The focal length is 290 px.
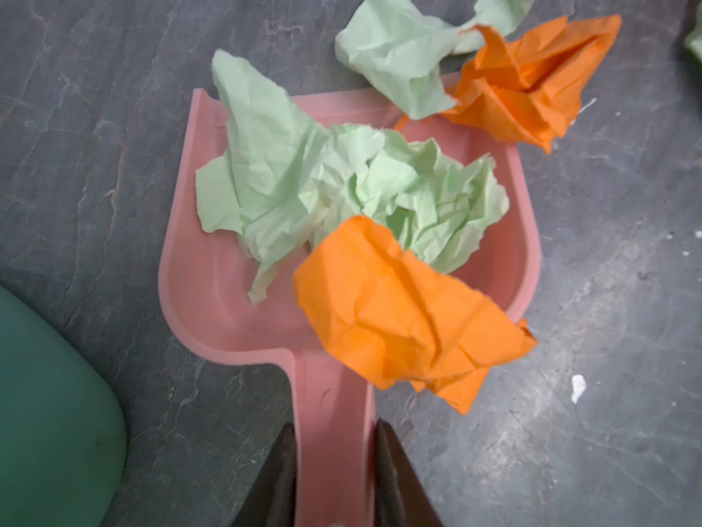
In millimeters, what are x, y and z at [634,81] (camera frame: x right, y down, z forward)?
(129, -77, 142)

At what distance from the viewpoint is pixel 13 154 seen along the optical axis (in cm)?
17.4

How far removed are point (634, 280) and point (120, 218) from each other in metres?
0.260

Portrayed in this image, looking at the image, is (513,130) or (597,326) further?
(597,326)

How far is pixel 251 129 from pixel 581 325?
16.4cm

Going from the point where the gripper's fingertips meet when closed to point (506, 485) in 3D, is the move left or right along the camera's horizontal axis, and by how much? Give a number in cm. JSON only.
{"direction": "right", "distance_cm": 7.4}

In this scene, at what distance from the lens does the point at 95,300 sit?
16.0cm

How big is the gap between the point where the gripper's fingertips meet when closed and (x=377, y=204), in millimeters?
79

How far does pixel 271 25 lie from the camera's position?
6.41 inches

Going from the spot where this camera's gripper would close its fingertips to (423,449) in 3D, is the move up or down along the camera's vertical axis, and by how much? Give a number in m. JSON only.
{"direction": "down", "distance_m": 0.028}

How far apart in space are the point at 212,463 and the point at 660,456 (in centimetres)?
20.2

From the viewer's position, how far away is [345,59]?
0.146 meters

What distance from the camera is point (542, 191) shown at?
5.57 inches

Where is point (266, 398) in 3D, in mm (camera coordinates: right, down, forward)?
(-43, 64, 146)

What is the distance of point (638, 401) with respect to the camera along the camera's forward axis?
130mm

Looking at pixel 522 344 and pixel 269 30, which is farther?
pixel 269 30

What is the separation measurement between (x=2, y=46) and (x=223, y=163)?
198mm

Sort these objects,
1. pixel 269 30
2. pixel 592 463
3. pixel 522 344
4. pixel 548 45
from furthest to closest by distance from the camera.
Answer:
pixel 269 30
pixel 592 463
pixel 548 45
pixel 522 344

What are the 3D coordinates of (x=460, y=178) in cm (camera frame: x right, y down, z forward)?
(4.0, -2.9, 11.1)

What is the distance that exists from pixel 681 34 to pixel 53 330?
13.46 inches

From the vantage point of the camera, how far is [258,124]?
0.122 metres

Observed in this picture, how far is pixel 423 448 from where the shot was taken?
13.7 centimetres

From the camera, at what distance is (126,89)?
170 millimetres

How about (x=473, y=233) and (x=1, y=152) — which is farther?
(x=1, y=152)

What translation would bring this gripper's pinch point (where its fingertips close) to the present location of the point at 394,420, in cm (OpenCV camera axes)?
(2.5, 1.7, 4.6)

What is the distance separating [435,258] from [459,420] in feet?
0.242

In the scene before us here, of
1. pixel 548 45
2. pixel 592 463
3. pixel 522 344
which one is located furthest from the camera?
pixel 592 463
